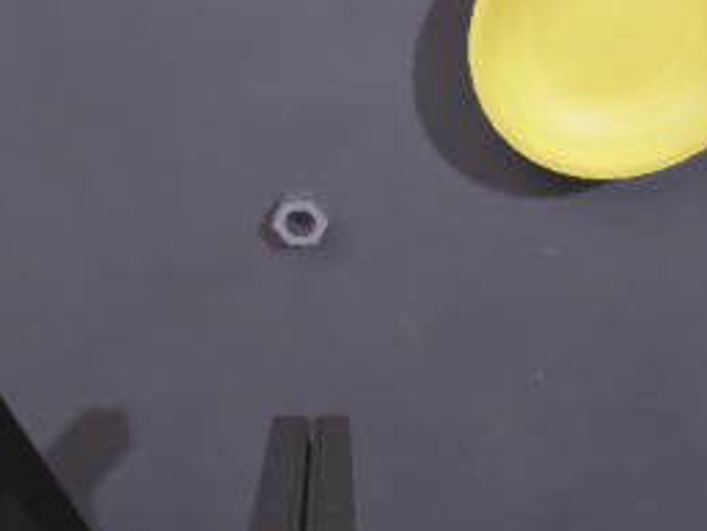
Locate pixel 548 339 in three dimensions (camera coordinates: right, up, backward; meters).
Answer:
(0.073, -0.026, -0.270)

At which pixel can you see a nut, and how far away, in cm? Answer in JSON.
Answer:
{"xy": [301, 229], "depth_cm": 23.9}

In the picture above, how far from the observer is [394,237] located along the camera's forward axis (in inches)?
9.66

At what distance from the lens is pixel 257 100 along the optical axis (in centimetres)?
21.7

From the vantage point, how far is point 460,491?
0.316 m

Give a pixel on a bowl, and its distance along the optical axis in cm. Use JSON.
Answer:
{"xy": [634, 20], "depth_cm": 19.9}

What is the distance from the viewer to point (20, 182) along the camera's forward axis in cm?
23.3

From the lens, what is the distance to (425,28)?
20.4cm

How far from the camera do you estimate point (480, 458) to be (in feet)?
1.002

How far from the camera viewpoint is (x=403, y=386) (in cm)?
28.3

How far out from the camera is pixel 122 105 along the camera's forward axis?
218 millimetres
